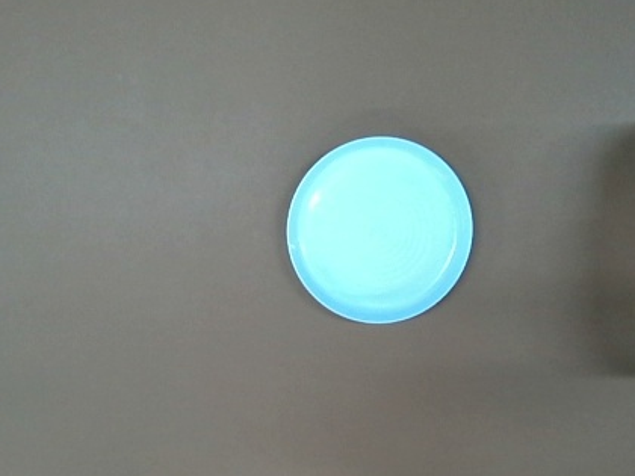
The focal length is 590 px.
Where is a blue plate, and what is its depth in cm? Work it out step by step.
Location: (380, 218)
Endpoints: (288, 230), (472, 230)
Size in the image = 472 − 288 = 184 px
Actual size ≈ 18.6 cm
Depth = focal length × actual size / size in the image = 590 × 18.6 / 184 = 59.6 cm
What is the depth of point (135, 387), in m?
0.652
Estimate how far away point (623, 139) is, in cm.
57.8
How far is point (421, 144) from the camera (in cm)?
59.1
